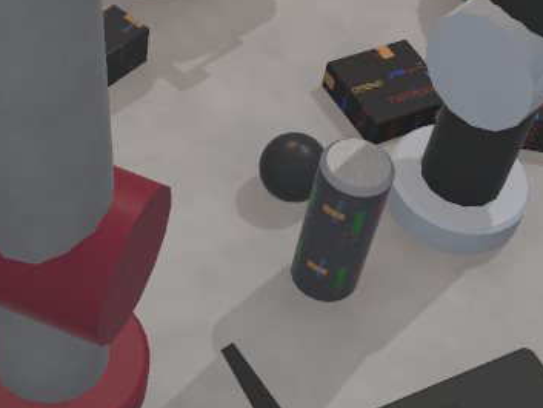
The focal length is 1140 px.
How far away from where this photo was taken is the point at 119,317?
2.184 ft

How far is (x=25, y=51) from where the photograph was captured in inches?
18.22

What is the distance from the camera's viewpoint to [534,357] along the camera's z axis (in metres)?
0.848

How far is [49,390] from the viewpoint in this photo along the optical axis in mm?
727

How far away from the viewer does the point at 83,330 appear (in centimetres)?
63.2

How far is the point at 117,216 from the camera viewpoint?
24.28 inches

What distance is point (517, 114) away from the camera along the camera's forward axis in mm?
785

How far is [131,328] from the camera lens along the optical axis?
786 mm

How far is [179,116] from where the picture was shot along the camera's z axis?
97.0 cm
